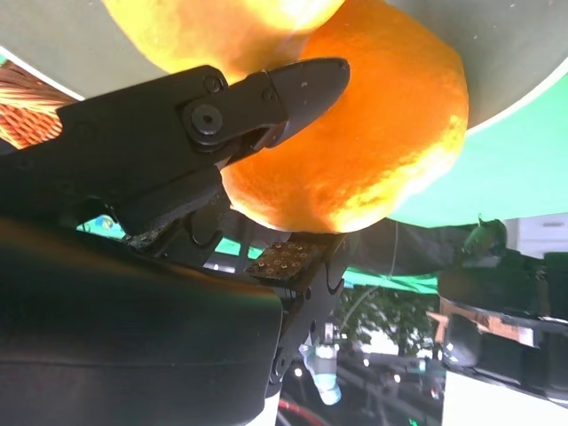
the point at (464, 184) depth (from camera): 47.3 cm
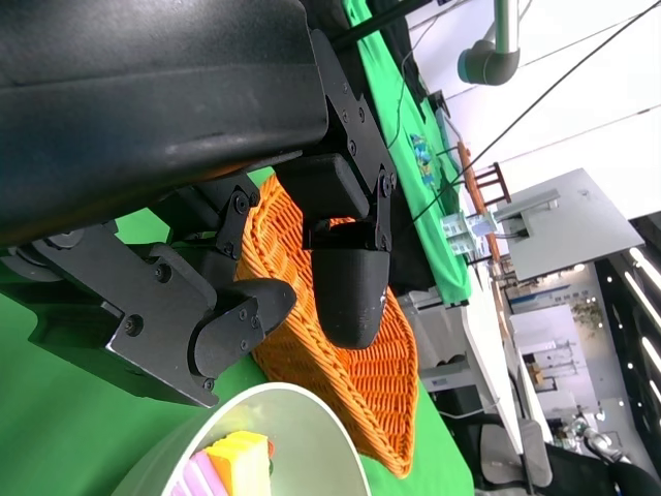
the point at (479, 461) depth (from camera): 168.1 cm
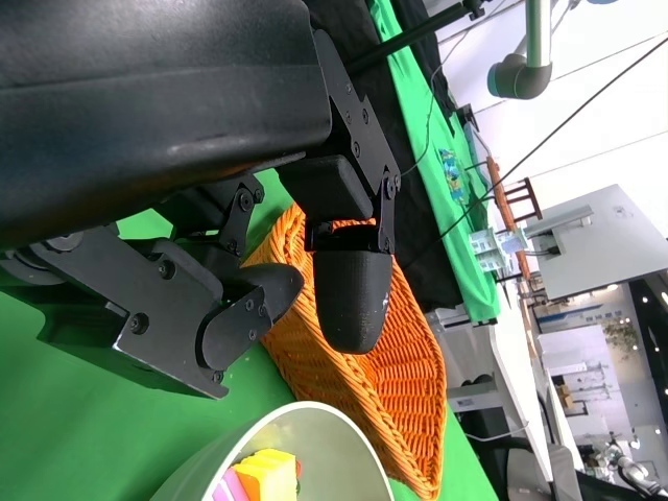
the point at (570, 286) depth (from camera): 121.5 cm
